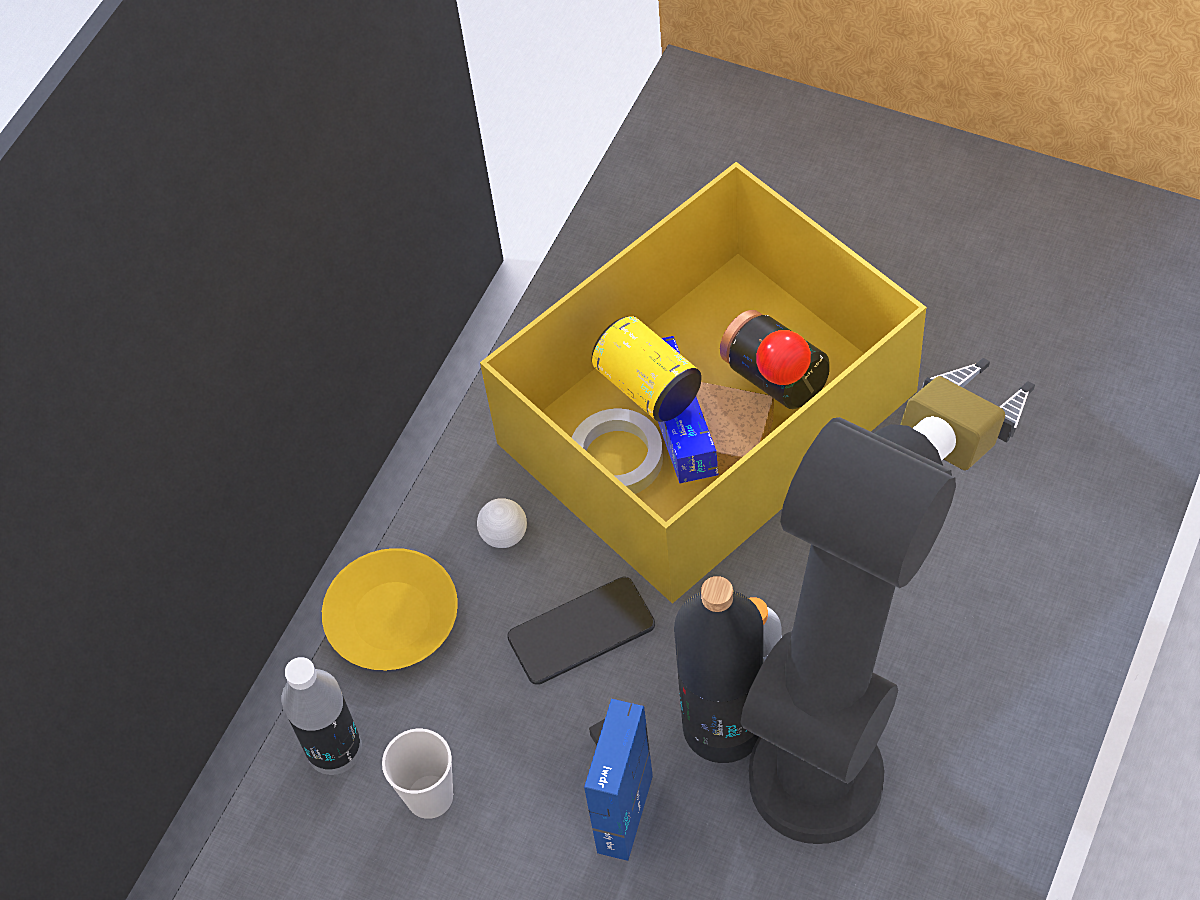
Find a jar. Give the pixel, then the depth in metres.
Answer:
[744,363], 2.350 metres

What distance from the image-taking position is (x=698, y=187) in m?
2.604

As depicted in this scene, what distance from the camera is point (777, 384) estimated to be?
2321 mm

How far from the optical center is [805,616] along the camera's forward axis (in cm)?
188.5

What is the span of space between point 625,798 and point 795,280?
729mm

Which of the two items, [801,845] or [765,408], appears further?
[765,408]

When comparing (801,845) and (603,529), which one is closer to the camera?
(801,845)

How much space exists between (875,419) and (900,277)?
8.76 inches

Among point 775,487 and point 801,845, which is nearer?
point 801,845

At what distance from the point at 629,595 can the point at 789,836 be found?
33.3 centimetres

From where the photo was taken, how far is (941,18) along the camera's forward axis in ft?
8.123

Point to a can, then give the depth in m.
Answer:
(646, 368), 2.268 m

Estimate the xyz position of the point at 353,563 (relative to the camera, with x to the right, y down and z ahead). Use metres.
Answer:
(-0.280, 0.129, 2.323)

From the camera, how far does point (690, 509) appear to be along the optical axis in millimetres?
2163

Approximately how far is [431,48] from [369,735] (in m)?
1.079

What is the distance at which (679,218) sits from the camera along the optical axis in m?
2.380

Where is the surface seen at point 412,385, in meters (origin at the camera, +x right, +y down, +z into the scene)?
(-0.294, -0.101, 3.214)

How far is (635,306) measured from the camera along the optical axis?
8.000ft

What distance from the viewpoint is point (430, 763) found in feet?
7.146
